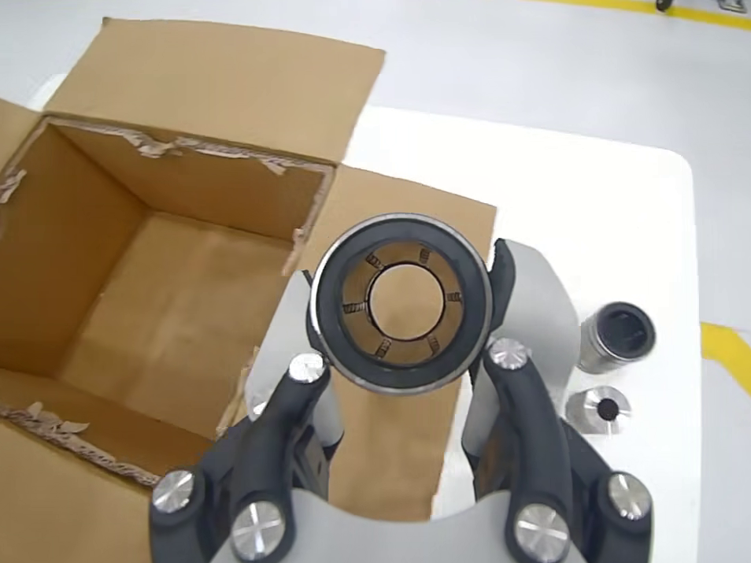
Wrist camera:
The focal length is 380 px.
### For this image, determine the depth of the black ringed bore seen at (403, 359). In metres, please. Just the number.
0.100

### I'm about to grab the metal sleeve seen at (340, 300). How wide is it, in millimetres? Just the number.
47

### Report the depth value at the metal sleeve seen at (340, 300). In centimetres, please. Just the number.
10.2

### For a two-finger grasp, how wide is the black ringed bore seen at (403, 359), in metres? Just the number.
0.047

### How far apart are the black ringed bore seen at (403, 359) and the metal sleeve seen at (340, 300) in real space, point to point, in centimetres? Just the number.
2.3

